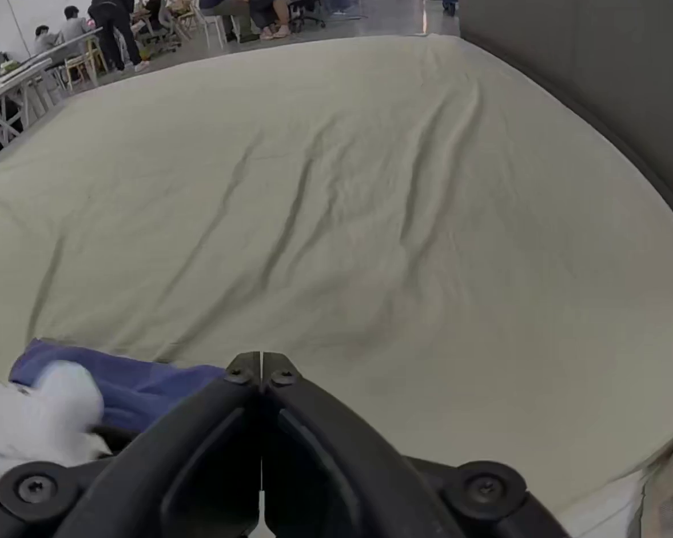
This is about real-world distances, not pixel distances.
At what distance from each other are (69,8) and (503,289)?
19.267 feet

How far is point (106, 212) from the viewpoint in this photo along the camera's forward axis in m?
0.46

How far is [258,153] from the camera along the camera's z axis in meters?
0.55

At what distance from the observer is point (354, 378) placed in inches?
11.76

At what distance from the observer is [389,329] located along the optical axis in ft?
1.08

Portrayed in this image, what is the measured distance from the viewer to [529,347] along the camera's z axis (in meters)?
0.31

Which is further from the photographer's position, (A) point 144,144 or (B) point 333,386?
(A) point 144,144

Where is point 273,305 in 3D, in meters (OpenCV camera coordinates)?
(-0.068, 0.041, 0.350)

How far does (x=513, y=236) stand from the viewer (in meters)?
0.40

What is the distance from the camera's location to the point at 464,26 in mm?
1019

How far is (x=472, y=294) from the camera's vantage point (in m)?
0.35

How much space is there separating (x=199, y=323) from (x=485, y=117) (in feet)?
2.15

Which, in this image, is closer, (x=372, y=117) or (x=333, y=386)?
(x=333, y=386)

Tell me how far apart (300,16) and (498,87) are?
13.309 ft

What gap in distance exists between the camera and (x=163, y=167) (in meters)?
0.54

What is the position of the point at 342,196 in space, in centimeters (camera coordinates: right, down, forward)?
(1.1, -10.3, 46.0)

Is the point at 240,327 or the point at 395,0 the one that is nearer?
the point at 240,327

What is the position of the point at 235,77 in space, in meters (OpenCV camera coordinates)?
(-0.299, -0.603, 0.867)

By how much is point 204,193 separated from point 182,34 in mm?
5128

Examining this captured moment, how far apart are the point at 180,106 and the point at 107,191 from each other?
391 mm

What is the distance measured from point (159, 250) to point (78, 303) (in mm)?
140

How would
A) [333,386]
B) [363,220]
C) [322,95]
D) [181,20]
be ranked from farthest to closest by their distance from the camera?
[181,20], [322,95], [363,220], [333,386]

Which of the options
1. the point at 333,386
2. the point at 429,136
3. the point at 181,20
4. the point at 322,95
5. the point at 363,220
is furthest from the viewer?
the point at 181,20
